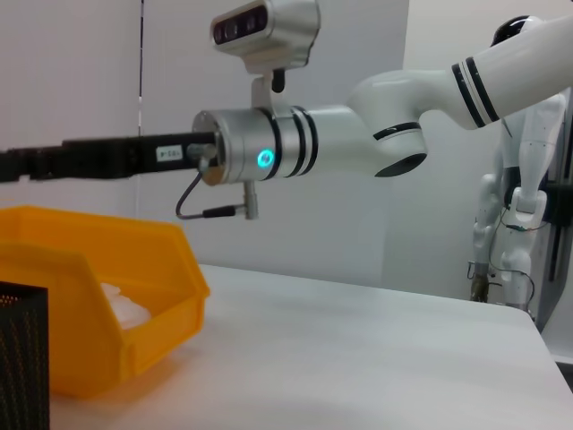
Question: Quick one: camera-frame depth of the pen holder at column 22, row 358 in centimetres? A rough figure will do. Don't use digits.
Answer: Thirty-two centimetres

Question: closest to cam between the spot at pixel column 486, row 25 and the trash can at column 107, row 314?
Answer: The trash can at column 107, row 314

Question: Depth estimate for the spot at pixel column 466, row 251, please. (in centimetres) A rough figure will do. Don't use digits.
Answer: Two hundred thirty-nine centimetres

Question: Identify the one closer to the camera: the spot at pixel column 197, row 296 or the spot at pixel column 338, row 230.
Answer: The spot at pixel column 197, row 296

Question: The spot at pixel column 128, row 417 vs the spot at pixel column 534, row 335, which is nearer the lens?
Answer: The spot at pixel column 128, row 417

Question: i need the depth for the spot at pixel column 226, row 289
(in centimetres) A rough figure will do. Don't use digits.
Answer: Seventy-two centimetres

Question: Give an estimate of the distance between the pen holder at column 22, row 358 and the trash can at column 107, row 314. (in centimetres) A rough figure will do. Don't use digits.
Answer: Seven centimetres

